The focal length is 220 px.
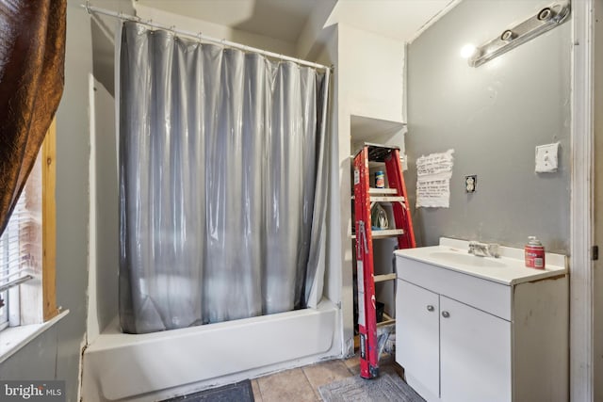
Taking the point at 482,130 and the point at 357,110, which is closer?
the point at 482,130

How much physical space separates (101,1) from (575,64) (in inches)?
93.2

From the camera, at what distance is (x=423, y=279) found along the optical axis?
114 centimetres

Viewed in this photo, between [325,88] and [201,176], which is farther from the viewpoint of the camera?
[325,88]

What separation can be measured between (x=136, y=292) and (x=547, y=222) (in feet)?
7.04

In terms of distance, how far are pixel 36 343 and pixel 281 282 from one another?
110cm

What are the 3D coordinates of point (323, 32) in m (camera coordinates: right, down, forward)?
(0.17, -1.28, 1.64)

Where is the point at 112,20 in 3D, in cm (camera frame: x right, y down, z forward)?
(-116, -111, 132)

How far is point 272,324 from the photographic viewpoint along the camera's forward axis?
1.36 meters

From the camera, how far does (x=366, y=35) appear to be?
1641 mm

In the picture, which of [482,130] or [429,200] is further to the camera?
[429,200]

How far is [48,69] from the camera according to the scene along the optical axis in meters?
0.65

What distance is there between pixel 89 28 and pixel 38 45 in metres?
0.87

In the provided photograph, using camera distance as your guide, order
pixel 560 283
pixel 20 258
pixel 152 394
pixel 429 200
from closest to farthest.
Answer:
pixel 20 258, pixel 560 283, pixel 152 394, pixel 429 200

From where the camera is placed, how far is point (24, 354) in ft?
2.41

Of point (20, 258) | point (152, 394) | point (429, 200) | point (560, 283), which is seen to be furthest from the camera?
point (429, 200)

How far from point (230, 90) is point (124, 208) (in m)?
0.95

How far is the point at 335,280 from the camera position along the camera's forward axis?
1.58 meters

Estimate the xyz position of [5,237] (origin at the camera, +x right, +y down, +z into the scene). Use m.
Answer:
(-1.02, 0.13, 0.74)

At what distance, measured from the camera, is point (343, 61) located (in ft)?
5.17

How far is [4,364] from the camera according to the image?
655mm

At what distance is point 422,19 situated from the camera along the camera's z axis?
4.99ft

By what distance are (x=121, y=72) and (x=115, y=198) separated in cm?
74
